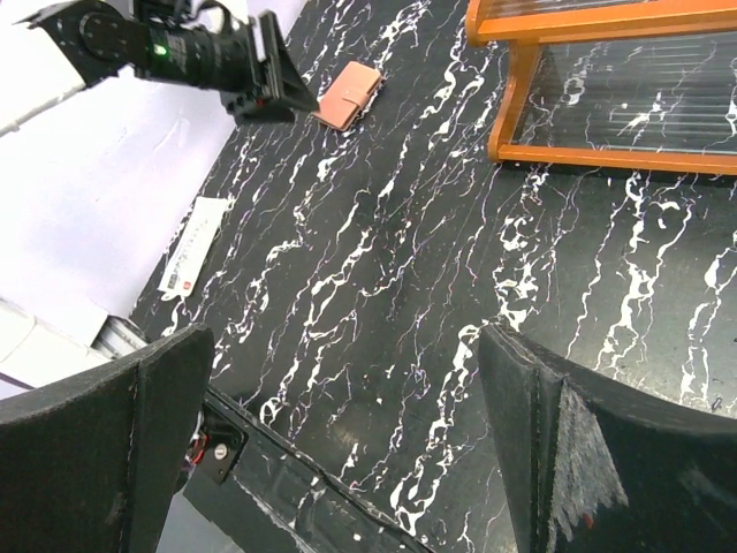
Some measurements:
Between the surface at (x=351, y=21) and the surface at (x=104, y=207), what's the distance? Tell me briefly.
Approximately 521 mm.
which of the surface at (x=639, y=69) and the surface at (x=21, y=342) does the camera see from farther away
Tell me briefly.
Farther: the surface at (x=639, y=69)
Say whether the surface at (x=104, y=207) sits closer to the lens than the surface at (x=592, y=121) does.
Nope
What's the range from the camera to the surface at (x=640, y=514)? Answer in a sentence.
It's about 71 mm away.
Depth to the surface at (x=119, y=131), please. Answer in a sentence.
It's roughly 708 mm from the lens.
